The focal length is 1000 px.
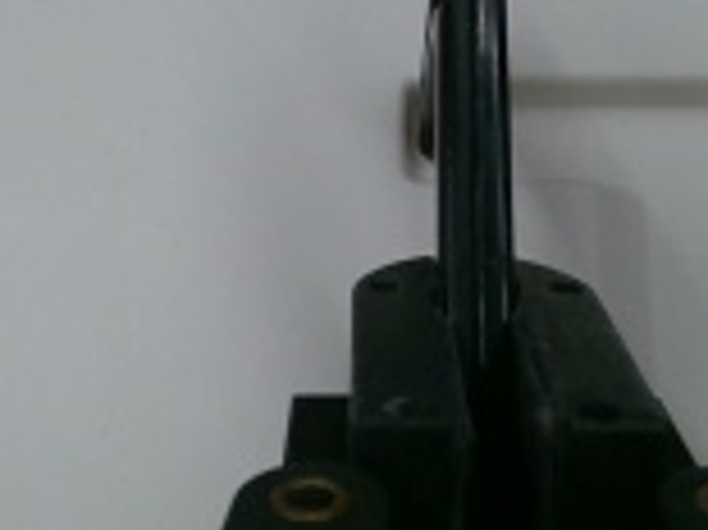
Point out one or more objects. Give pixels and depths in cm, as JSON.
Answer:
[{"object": "lid", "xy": [130, 148], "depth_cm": 17.2}]

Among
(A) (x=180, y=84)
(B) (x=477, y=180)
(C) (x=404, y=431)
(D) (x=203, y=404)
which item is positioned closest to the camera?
(C) (x=404, y=431)

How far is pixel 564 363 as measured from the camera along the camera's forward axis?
0.083m

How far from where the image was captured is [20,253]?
0.547 ft

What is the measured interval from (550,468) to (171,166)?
0.111m

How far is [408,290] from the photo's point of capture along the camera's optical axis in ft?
0.337

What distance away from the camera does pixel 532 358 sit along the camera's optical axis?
85 millimetres

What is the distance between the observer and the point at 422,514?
0.077 metres

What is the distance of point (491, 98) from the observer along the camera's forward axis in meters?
0.103

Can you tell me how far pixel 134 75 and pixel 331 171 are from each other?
0.132 ft

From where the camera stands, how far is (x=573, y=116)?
17.0cm

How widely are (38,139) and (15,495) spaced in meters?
0.062

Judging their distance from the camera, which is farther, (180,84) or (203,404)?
(180,84)

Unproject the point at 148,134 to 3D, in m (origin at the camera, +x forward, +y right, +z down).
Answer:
(0.173, -0.036, -0.023)

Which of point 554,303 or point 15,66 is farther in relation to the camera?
point 15,66

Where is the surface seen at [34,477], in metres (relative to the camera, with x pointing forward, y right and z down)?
(0.150, -0.048, 0.032)

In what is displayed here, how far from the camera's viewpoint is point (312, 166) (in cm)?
16.9

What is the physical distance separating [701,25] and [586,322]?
102mm
